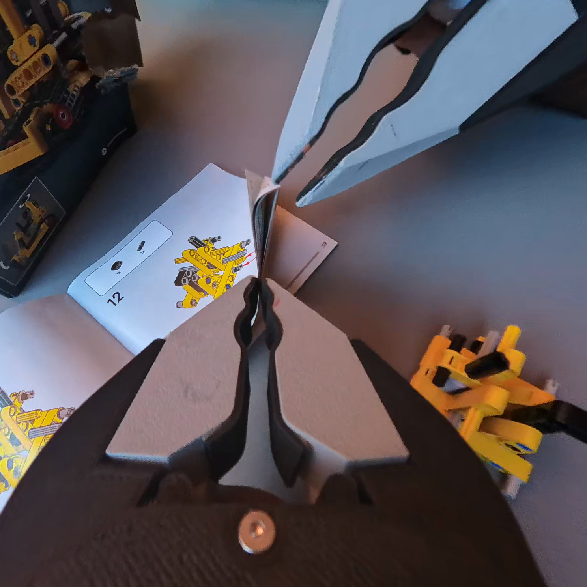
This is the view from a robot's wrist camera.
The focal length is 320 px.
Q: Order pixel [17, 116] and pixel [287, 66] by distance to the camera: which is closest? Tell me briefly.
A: Pretty sure it's pixel [17, 116].
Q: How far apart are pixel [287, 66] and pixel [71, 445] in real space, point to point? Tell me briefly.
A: Straight line: 0.285 m.
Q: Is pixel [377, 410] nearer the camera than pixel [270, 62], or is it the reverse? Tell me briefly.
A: The nearer one is pixel [377, 410].
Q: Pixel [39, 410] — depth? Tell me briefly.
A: It's roughly 0.116 m from the lens.
